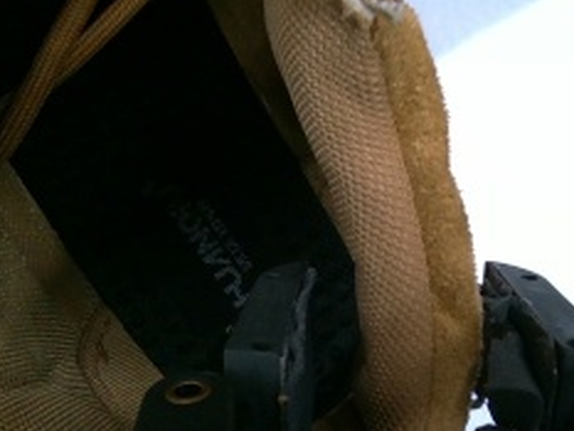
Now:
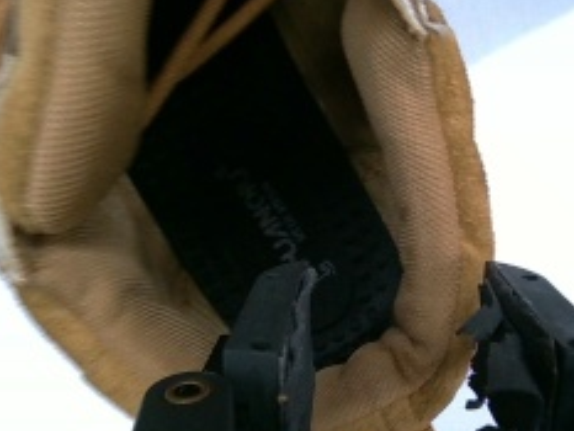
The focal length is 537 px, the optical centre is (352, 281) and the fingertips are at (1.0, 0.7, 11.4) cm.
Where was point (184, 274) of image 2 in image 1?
[105, 315]
